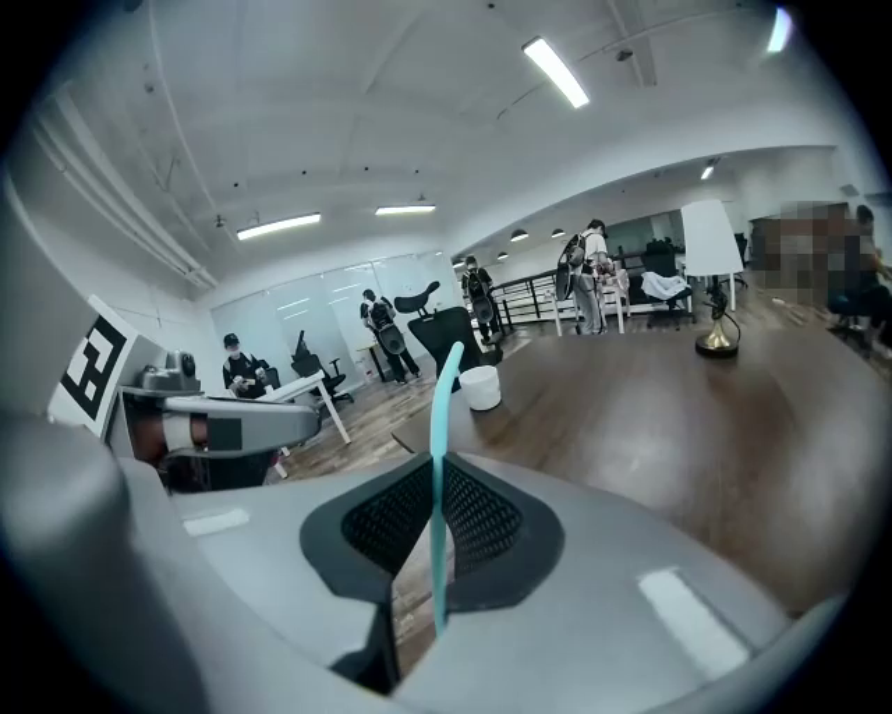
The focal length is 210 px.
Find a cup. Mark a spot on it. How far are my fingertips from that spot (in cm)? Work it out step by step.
Where the fingertips would meet: at (431, 451), depth ≈ 10.7 cm
Cup: at (481, 389), depth ≈ 49.4 cm
Forward = object depth − fingertip depth = 49.4 − 10.7 = 38.7 cm
Right of the fingertips ≈ 9.5 cm
Down from the fingertips ≈ 3.7 cm
Total distance = √(forward² + right² + down²) = √(38.7² + 9.5² + 3.7²) = 40.0 cm
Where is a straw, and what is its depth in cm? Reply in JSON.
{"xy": [442, 419], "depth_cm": 10.5}
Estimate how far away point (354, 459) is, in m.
1.658
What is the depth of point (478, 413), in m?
0.511
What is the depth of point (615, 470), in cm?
22.9
